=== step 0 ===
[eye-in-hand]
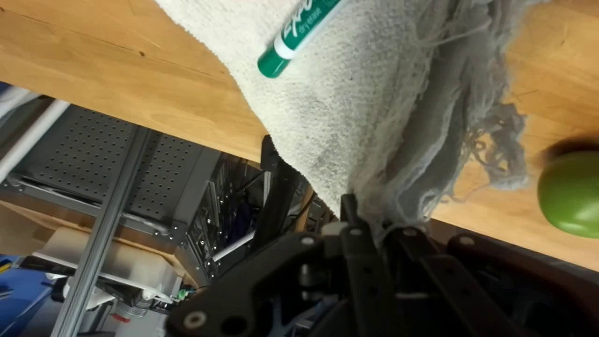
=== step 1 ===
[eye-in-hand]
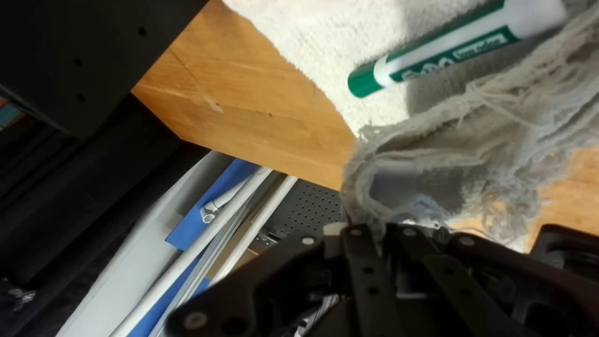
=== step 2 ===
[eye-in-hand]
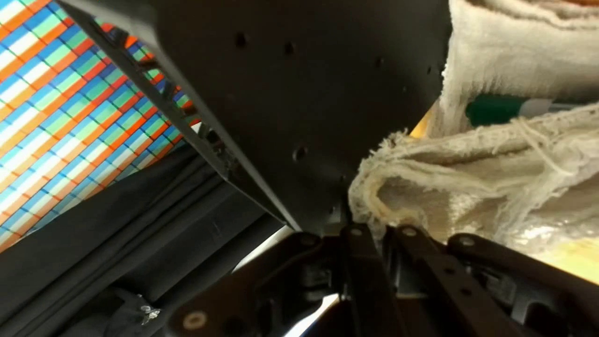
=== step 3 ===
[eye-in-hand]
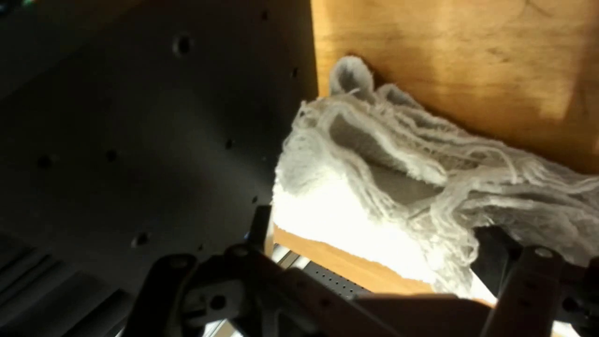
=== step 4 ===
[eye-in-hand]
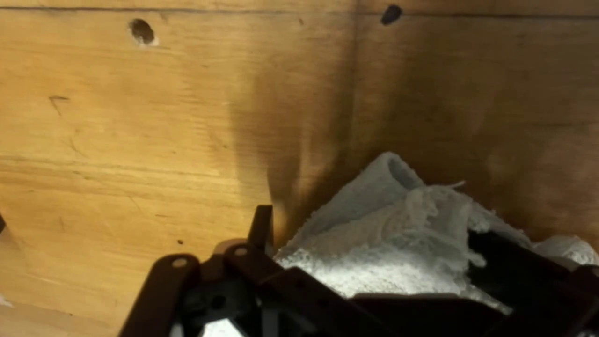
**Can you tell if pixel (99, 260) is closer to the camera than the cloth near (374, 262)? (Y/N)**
N.

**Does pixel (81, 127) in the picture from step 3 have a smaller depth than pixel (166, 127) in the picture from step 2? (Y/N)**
Y.

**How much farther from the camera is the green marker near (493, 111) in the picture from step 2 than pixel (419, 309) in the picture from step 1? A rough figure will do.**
105 millimeters.

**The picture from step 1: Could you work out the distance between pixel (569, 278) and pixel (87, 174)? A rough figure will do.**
765 millimeters.

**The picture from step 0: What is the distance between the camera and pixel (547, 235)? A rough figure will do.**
403 millimeters.

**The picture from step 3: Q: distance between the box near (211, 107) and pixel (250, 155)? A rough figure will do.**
40 millimeters.

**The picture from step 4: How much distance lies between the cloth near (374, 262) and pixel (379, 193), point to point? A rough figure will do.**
28 millimeters.

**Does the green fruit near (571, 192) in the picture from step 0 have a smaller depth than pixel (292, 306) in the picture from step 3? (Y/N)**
N.

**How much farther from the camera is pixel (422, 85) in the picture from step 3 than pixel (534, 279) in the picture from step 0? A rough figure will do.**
53 millimeters.

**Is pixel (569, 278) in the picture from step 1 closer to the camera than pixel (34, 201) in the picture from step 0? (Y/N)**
Y.

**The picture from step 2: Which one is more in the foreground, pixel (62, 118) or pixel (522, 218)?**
Pixel (522, 218).

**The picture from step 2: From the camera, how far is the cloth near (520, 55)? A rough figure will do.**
172 millimeters.

